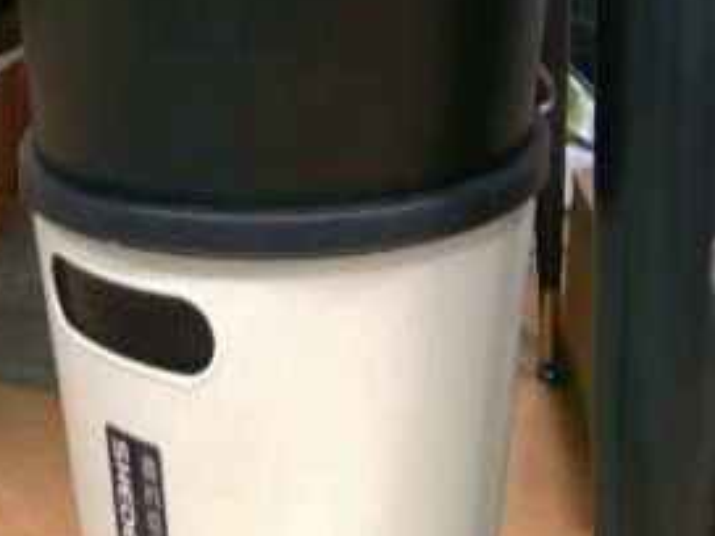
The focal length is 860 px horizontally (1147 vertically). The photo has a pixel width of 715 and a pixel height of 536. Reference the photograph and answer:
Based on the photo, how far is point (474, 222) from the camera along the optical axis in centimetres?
29.1

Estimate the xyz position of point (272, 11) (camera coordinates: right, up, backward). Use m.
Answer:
(-0.026, 0.057, -0.251)

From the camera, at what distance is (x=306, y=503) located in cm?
30.3

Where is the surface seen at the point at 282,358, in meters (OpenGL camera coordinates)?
(-0.026, -0.023, -0.283)

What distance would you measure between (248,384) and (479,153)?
0.097 meters

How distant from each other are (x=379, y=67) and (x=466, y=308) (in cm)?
7.7

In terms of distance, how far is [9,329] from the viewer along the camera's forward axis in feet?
3.271

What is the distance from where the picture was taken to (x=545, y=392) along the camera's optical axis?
1.081m

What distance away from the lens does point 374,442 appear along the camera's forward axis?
11.83 inches

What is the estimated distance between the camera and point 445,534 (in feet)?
1.095

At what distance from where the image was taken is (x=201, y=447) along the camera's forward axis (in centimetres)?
29.7

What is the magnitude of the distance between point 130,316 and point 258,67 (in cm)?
8.4

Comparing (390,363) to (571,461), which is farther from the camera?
(571,461)

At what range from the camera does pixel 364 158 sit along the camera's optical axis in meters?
0.270

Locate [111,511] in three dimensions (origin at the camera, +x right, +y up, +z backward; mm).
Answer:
(-97, -72, -327)

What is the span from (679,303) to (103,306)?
0.190m

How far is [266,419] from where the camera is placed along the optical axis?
11.43 inches

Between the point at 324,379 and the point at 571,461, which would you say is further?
the point at 571,461

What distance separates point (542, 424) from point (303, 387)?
78.6cm
